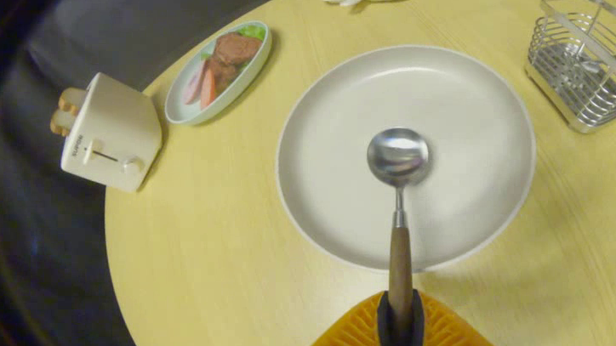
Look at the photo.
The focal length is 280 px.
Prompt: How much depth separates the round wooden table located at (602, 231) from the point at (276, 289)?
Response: 112 mm

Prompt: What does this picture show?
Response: A spoon with a wooden handle is held over a large, pale plate on a light wooden table, with a toaster, a dish of food and a metal wire basket nearby.

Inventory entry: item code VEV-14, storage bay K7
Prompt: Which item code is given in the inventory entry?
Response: The item code is VEV-14.

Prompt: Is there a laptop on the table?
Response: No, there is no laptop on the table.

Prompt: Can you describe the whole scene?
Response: A light wooden table with a curved edge stands against a dark background, with a large pale plate on it and a wooden-handled spoon above the plate. On the left are a small cream toaster with bread in it and an oval dish holding what looks like meat with some green leaf. A metal wire basket is on the right, and an orange ridged gripper shows at the bottom.

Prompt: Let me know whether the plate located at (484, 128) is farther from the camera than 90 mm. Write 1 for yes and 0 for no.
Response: 1

